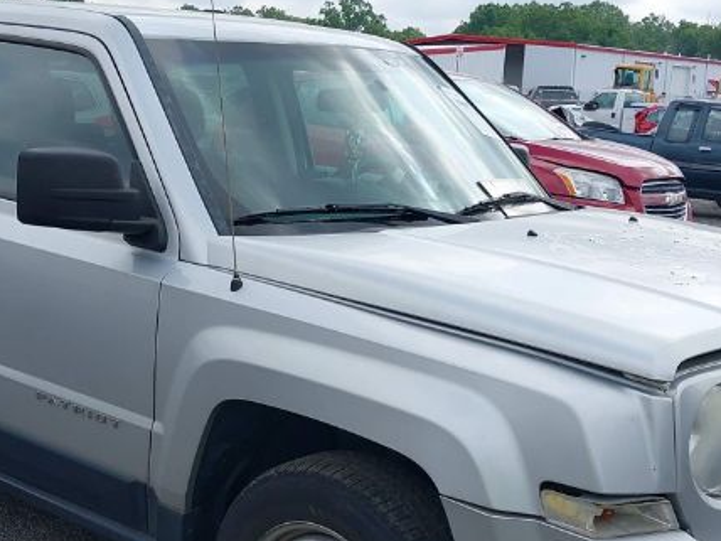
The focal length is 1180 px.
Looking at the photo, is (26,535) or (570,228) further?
(26,535)

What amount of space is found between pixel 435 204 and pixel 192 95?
82 cm

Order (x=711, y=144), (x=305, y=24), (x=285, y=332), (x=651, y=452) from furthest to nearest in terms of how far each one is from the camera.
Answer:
(x=711, y=144) → (x=305, y=24) → (x=285, y=332) → (x=651, y=452)

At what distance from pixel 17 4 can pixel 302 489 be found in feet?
6.90

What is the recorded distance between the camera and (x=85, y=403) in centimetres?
349

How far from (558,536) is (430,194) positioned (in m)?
1.52

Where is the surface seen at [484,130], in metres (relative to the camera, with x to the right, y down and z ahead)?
(0.46, -0.51, 4.49)

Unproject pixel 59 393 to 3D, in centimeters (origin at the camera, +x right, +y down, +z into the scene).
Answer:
(-92, 37, 356)

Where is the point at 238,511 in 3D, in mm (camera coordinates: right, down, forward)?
(-325, 642, 3112)

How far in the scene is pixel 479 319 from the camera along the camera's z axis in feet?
9.02

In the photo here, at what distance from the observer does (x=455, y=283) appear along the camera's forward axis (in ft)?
9.49

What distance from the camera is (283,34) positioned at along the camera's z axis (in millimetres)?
4140

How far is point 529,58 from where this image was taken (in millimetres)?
45984

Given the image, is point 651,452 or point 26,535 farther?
point 26,535

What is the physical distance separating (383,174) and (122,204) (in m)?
0.94

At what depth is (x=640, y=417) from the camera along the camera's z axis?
252 centimetres

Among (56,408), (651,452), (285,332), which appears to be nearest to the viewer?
(651,452)

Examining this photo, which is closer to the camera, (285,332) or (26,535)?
(285,332)

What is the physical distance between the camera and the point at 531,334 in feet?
8.76

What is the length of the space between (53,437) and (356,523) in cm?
125

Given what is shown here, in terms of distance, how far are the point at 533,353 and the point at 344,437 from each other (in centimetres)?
66

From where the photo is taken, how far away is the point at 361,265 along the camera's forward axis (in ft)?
9.93

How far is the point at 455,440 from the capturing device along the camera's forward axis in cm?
262
